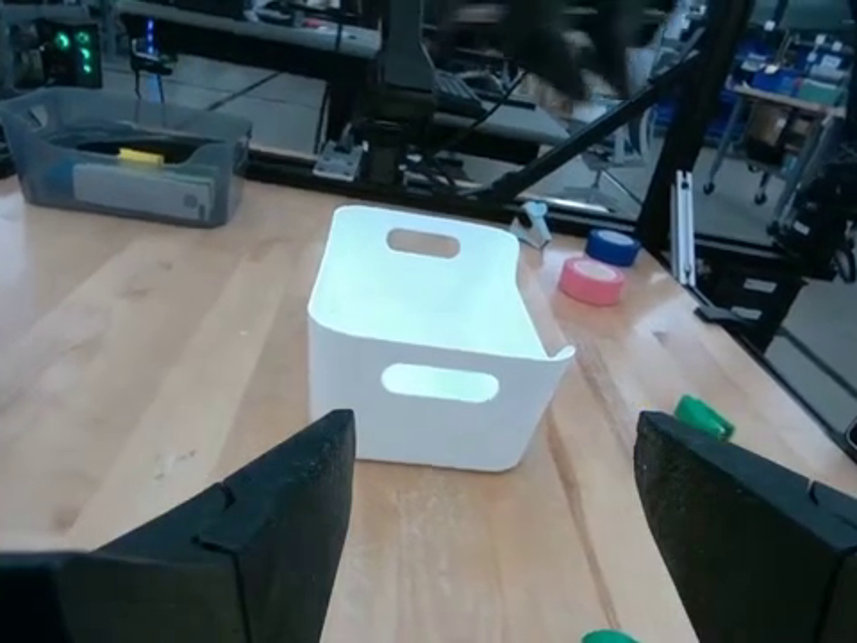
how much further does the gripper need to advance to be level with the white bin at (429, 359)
~16 cm.
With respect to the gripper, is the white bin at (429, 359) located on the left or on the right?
Left.
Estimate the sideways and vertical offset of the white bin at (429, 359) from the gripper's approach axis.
1 cm to the left, then 5 cm down.
